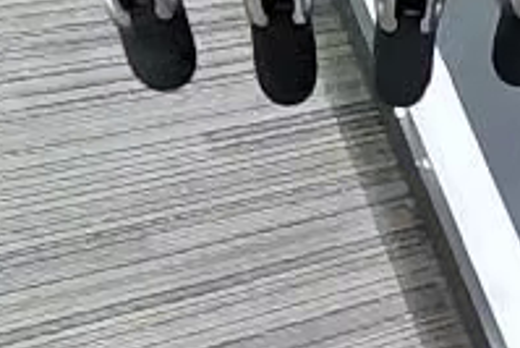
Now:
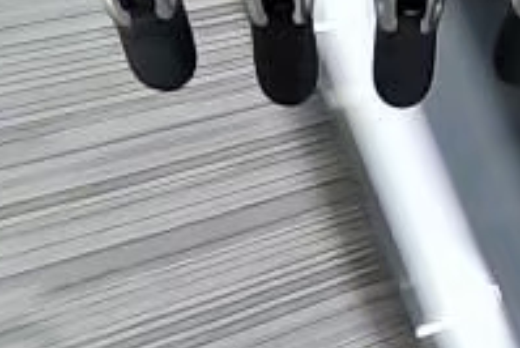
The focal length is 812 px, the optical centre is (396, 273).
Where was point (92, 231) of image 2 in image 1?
[187, 333]
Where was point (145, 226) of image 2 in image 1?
[238, 327]
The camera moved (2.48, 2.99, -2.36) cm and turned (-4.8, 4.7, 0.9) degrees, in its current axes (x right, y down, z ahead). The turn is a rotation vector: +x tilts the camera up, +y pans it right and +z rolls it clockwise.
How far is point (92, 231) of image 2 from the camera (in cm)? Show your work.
Same point in image 1: (187, 333)
Lens distortion: small
Corrected for the turn = (187, 333) rotated by (4.8, -4.7, -0.9) degrees = (115, 269)
Disparity in y = 269 - 231 = 38 px
Pixels from centre = 269 - 273 = -4 px
Depth = (focal length · move down - pixels from centre · move ahead) / disparity = (812 · 2.99 - (-4) · (-2.36)) / 38 = (2427.88 - 9.44) / 38 = 2418.44 / 38 = 63.6 cm
